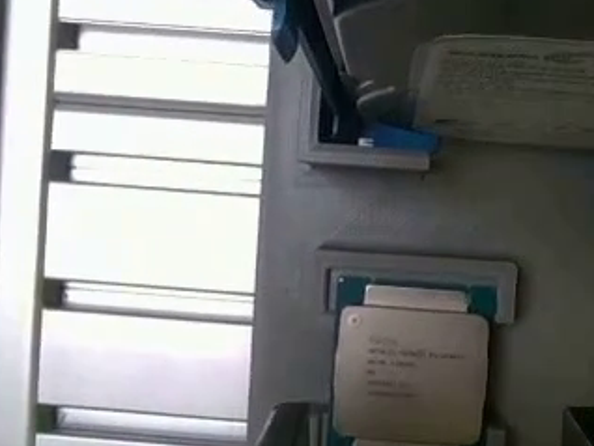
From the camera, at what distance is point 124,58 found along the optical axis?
0.761ft

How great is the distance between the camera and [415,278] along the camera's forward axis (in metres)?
0.206

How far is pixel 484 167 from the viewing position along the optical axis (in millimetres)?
210

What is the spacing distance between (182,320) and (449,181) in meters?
0.092

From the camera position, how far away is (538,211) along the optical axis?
209mm

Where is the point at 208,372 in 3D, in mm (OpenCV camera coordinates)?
(-27, 46, 232)

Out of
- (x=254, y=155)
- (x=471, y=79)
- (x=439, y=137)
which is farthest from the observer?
(x=254, y=155)

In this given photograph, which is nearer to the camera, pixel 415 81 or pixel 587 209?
pixel 415 81

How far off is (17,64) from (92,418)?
113mm

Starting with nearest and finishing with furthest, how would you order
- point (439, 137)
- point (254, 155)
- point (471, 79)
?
1. point (471, 79)
2. point (439, 137)
3. point (254, 155)

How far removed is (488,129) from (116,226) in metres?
0.119

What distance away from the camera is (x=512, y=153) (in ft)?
0.687

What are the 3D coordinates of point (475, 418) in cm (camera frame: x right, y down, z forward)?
(5.0, 5.5, 20.1)

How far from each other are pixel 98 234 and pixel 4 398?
0.060 metres

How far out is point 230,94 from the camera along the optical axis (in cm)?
22.7

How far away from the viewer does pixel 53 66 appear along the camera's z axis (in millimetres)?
235

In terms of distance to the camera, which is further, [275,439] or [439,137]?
[439,137]

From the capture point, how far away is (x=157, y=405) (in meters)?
0.235

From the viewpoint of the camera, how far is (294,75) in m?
0.218

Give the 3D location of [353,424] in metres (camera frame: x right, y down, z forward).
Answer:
(0.016, 0.057, 0.206)

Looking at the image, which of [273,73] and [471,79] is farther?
[273,73]

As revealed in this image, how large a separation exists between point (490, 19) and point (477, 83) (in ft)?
0.126
